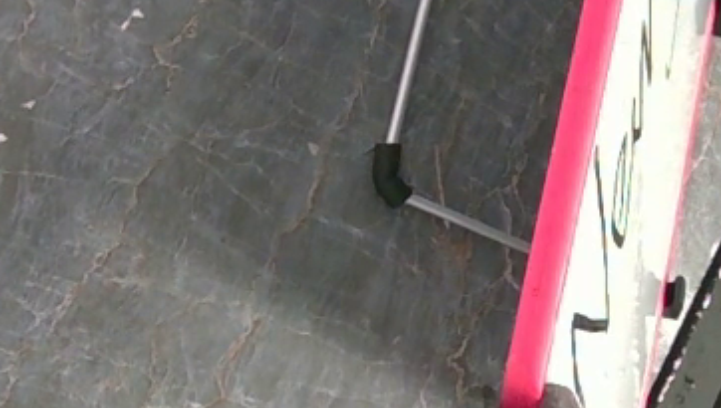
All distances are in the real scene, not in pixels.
Between the point at 353,140 and the point at 389,140, the distance is 1.5 cm.
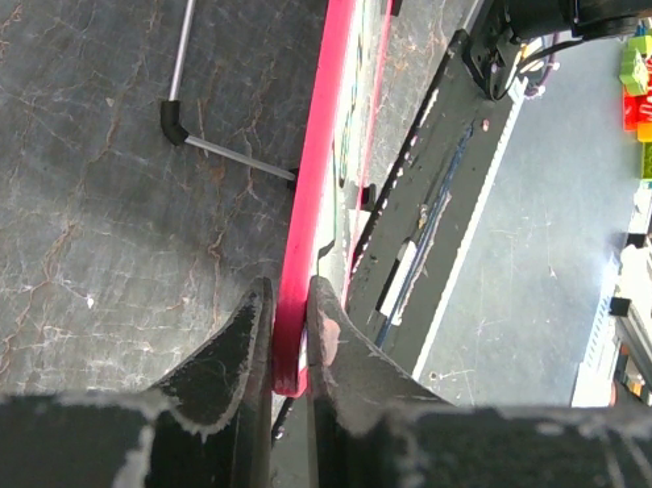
Between the point at 389,161 and the point at 269,92, the distance is 13.4 cm.
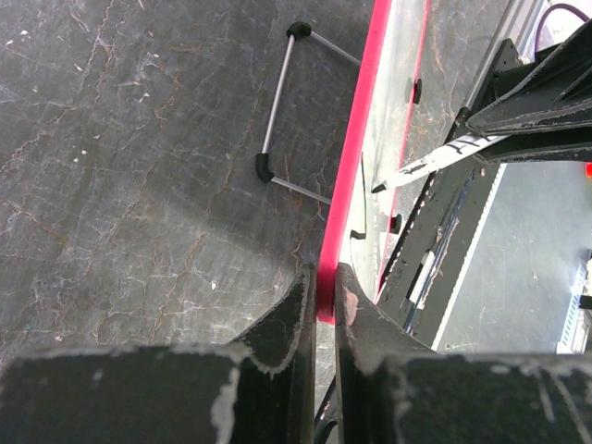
Between the point at 12,169 and the point at 54,240, the distance is 4.8 cm.
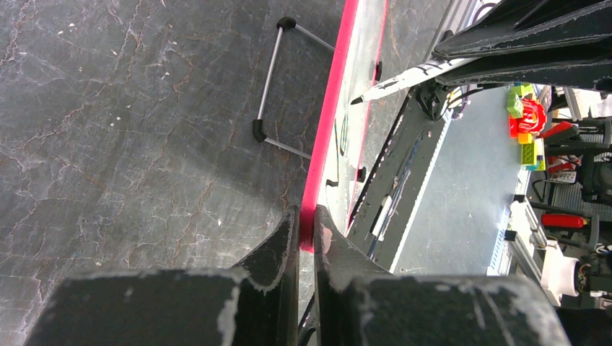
Between the point at 579,40 and the point at 228,158, the distance is 28.3 cm.
